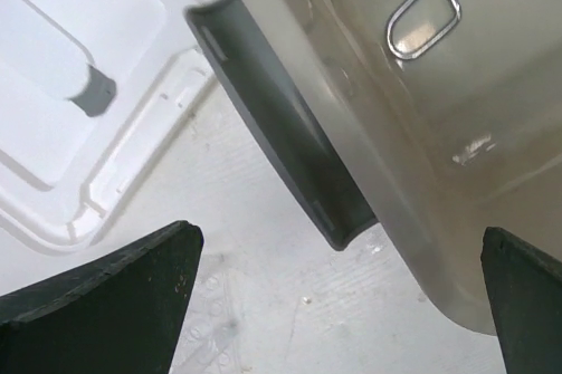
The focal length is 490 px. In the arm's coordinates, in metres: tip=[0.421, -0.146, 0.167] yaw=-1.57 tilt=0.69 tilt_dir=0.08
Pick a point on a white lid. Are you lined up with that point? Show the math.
White lid: at (46, 68)
Spot straight below the gripper: (347, 210)
Error right in the image ≈ -0.204 m
Error up in the image ≈ 0.054 m
Image right, in the arm's axes = (cos(yaw), sin(yaw)) = (cos(-1.57), sin(-1.57)) = (0.001, -1.000)
Image up, in the arm's axes = (-sin(yaw), cos(yaw)) = (1.000, 0.001)
Move = error right · image right + error up · image up = -0.204 · (0.001, -1.000) + 0.054 · (1.000, 0.001) = (0.054, 0.204) m
Goal = tip + move = (0.421, -0.146) + (0.054, 0.204) = (0.475, 0.058) m
Length of the move = √(0.054² + 0.204²) = 0.211 m
Lined up (within 0.02 m)? 0.211 ≥ 0.02, so no
